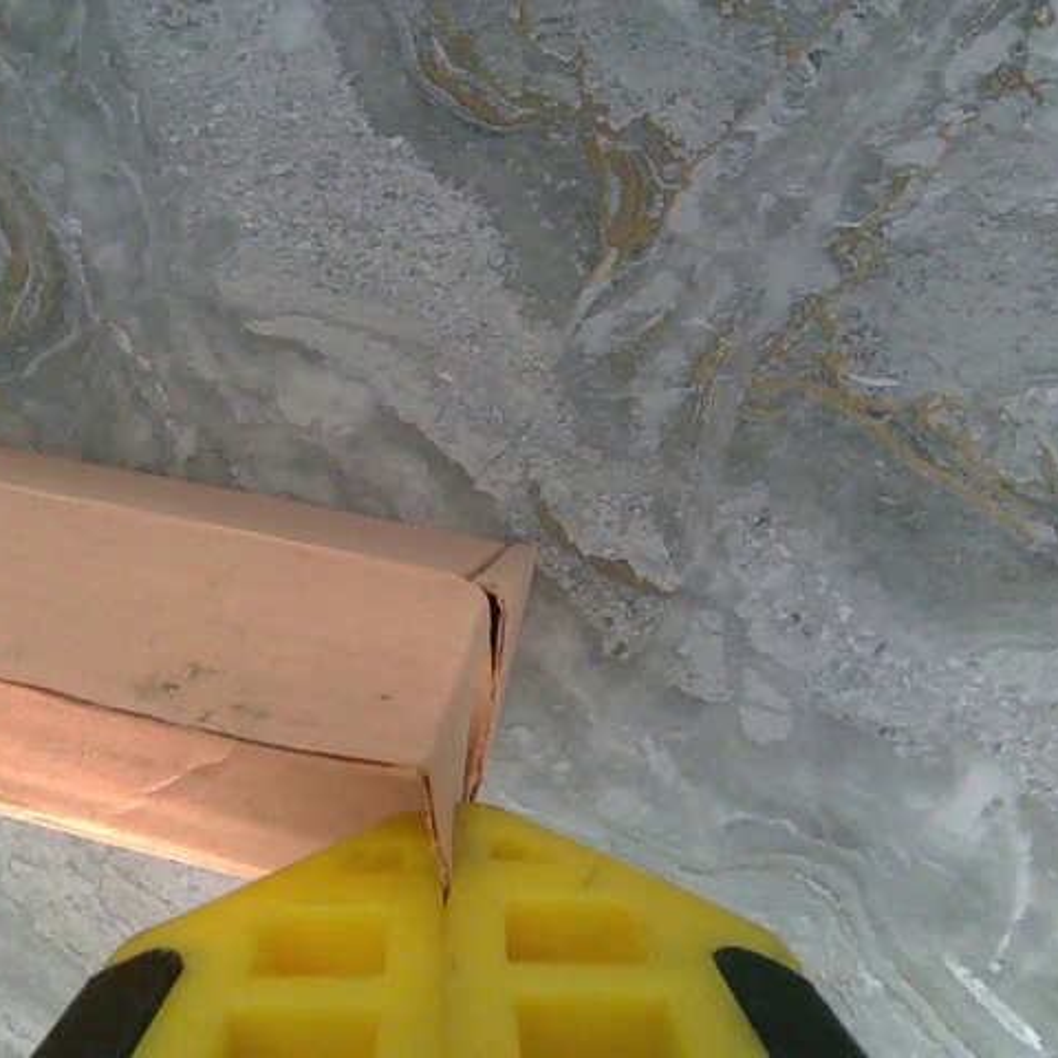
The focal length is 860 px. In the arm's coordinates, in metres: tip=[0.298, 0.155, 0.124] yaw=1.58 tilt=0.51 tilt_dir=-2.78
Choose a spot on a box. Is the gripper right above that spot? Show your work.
Box: at (128, 640)
Going straight down, the gripper lands at: (535, 698)
Gap right in the image ≈ -0.035 m
Gap up in the image ≈ 0.024 m
Image right, in the arm's axes = (cos(yaw), sin(yaw)) = (cos(1.58), sin(1.58)) = (-0.009, 1.000)
Image up, in the arm's axes = (-sin(yaw), cos(yaw)) = (-1.000, -0.009)
Move = gap right × image right + gap up × image up = -0.035 × (-0.009, 1.000) + 0.024 × (-1.000, -0.009) = (-0.024, -0.035) m
Goal = tip + move = (0.298, 0.155) + (-0.024, -0.035) = (0.274, 0.120) m
Length of the move = √((-0.024)² + (-0.035)²) = 0.042 m
Lined up (within 0.02 m)? 0.042 ≥ 0.02, so no
